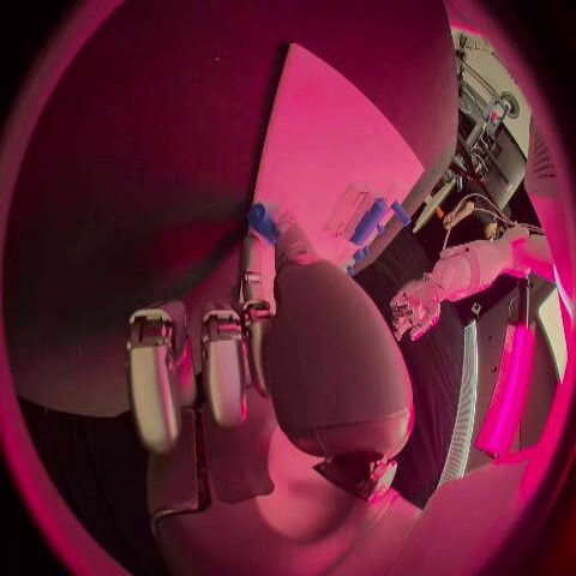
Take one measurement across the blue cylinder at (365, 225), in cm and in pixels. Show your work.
True size: about 6.0 cm
Endpoints: (355, 242), (383, 200)
Size in pixels = sqrt((383 - 355)^2 + (242 - 200)^2) = 50 px
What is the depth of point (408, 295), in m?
0.339
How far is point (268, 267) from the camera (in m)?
0.176
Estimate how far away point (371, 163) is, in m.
0.143
